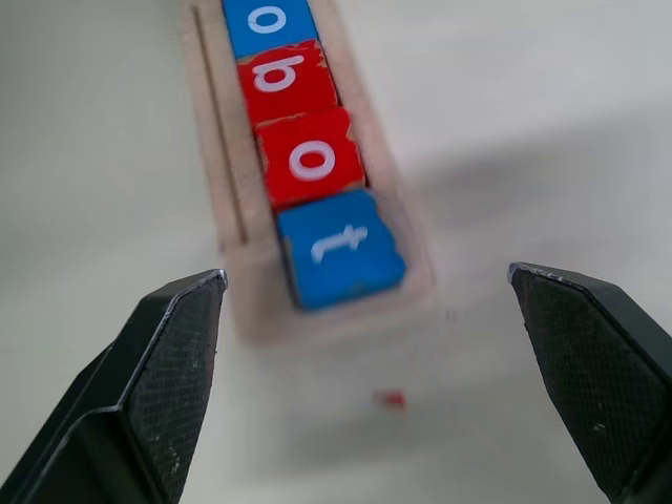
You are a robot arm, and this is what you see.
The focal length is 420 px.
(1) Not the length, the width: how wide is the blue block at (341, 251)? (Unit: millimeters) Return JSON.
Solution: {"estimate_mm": 30}
